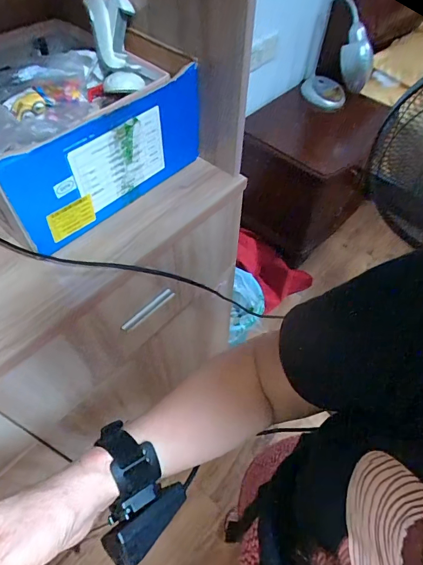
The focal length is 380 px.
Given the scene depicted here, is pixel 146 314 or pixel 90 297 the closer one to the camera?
pixel 90 297

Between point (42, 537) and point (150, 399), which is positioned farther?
point (150, 399)

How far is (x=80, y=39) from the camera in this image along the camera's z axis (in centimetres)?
63.3

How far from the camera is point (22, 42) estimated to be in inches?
25.02

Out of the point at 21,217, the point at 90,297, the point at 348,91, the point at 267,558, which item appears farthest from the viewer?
the point at 348,91

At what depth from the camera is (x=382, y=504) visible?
0.225 m

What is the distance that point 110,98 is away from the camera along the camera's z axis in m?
0.591

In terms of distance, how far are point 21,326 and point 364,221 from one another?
148.3 centimetres

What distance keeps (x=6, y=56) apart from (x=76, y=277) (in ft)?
1.381

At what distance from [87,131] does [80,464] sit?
0.366 meters

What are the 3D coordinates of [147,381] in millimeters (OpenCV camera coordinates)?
(-140, 218, 832)

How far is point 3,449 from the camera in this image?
1.790 ft

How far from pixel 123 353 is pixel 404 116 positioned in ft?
1.982

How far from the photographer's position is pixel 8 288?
1.638 feet

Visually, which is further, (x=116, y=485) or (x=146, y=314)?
(x=146, y=314)

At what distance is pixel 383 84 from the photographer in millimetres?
1450

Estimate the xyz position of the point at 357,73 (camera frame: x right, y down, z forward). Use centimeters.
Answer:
(53.1, -76.0, 139.1)

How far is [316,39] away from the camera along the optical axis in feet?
5.678

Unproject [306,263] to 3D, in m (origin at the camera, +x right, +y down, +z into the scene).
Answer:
(0.416, -0.084, 1.670)

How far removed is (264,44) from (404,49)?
2.471 feet

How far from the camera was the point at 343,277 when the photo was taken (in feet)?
5.495

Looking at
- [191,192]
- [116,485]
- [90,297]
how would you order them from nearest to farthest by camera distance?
[116,485] < [90,297] < [191,192]

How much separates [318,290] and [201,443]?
1.369m
